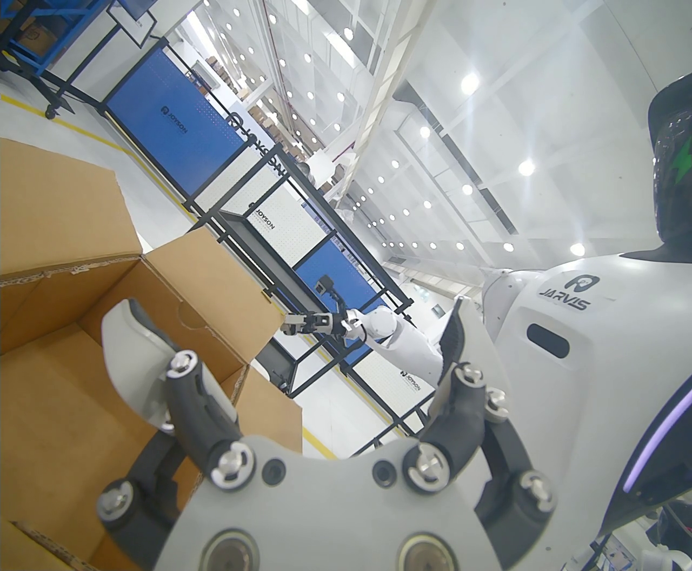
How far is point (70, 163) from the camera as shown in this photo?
0.268 meters

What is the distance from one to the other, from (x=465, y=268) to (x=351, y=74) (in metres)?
5.166

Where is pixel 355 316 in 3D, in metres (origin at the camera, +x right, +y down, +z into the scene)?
(0.063, 0.066, 0.665)

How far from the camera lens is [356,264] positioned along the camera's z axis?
10.546 feet

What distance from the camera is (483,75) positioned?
12.939ft

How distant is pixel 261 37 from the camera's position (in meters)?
4.952

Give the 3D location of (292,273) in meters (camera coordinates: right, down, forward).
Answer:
(-0.199, -0.086, 1.366)

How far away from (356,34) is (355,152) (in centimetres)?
223.4

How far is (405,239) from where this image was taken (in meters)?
6.983

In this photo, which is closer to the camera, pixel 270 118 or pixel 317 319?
pixel 317 319

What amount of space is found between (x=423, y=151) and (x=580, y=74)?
3.055 m

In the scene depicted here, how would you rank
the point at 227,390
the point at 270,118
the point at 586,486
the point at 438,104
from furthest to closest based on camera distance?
the point at 270,118 > the point at 438,104 > the point at 227,390 > the point at 586,486

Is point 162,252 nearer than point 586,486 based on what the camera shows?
No

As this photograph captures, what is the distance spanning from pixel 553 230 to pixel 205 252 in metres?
6.341

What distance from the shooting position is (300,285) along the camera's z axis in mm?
1331

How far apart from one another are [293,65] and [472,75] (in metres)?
3.860

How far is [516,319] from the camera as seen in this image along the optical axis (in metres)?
0.374

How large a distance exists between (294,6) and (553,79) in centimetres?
450.4

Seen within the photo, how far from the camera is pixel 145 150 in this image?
275.4cm

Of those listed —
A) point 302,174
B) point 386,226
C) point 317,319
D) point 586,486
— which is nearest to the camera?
point 586,486

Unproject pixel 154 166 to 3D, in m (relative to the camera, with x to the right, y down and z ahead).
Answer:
(-1.981, -1.391, 2.823)

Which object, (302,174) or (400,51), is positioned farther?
(400,51)

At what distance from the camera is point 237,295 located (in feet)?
1.466
